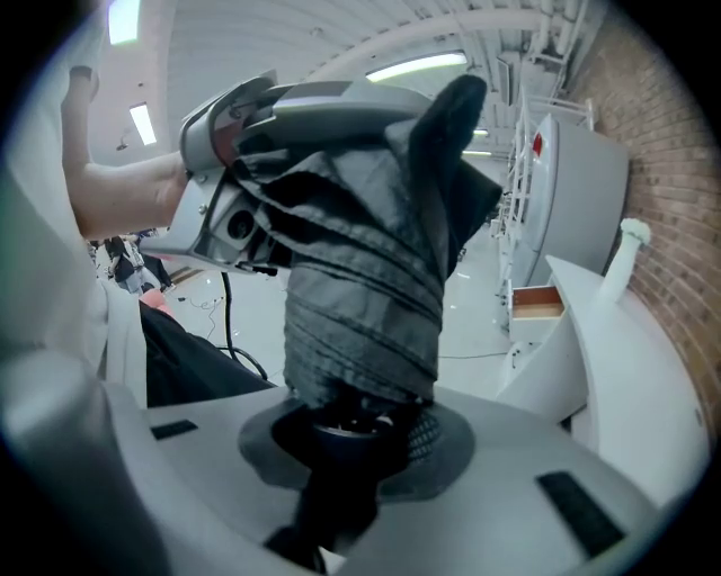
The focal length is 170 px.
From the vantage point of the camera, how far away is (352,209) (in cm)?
6.6

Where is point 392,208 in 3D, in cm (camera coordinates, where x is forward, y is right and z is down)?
(6.4, 1.2, -3.3)

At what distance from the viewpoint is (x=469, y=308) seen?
1411 millimetres

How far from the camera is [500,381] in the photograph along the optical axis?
0.784 meters

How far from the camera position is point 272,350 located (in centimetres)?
119.6

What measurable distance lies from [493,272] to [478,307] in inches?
35.85

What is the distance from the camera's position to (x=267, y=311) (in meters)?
1.611

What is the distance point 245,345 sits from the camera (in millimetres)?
1239

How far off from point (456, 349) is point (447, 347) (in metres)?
0.065

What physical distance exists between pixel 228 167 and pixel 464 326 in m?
1.514

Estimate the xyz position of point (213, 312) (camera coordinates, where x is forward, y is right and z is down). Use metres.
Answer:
(1.535, -1.666, 0.238)

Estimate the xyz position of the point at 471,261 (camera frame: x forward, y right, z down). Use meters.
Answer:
(2.225, 1.592, -0.431)

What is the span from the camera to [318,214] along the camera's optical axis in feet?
0.217

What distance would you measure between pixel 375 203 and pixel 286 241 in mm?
43

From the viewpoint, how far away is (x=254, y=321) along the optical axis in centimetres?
149.6

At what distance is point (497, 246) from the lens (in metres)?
2.644
